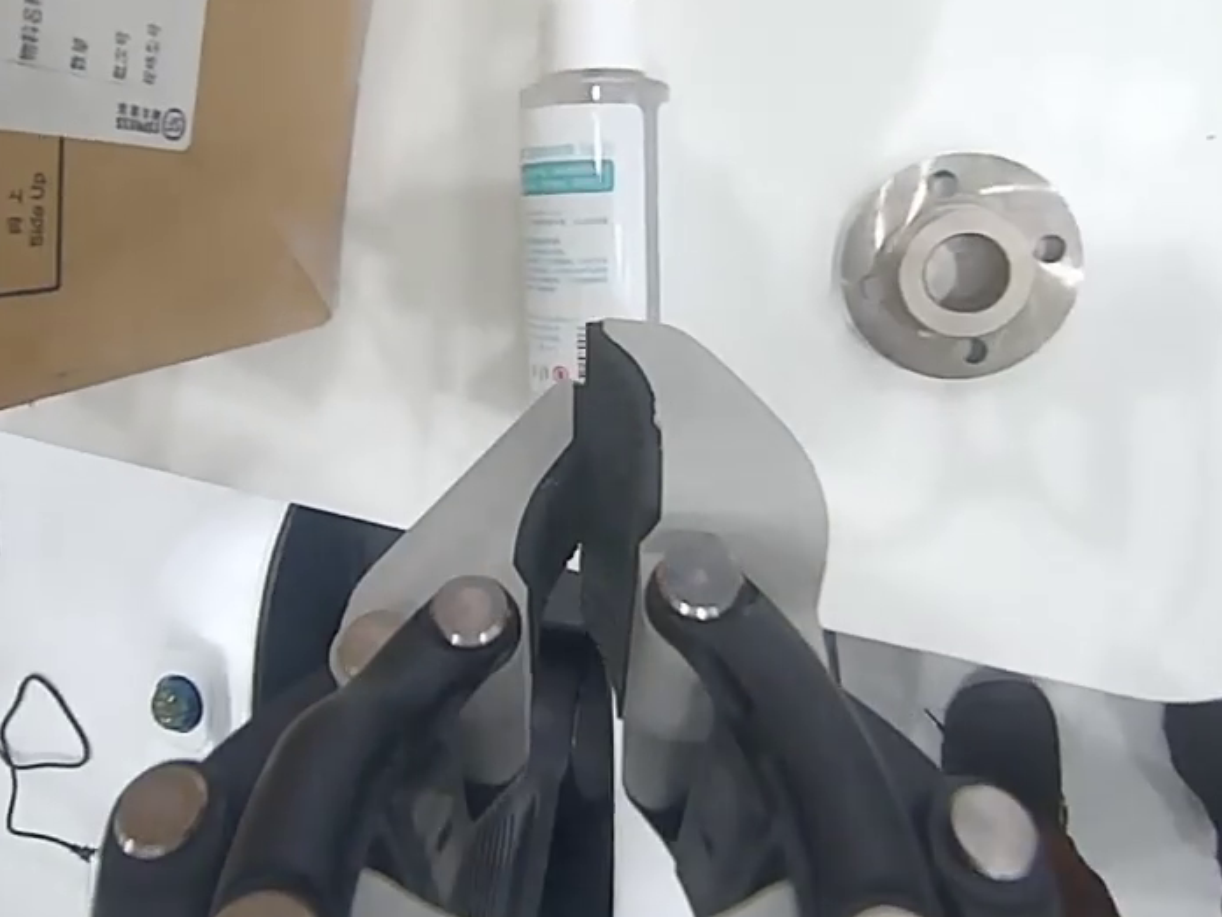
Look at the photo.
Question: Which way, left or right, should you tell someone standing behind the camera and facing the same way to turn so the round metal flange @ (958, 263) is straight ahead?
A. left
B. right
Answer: B. right

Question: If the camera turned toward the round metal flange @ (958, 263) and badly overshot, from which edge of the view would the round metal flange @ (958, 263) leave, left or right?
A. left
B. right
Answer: A. left

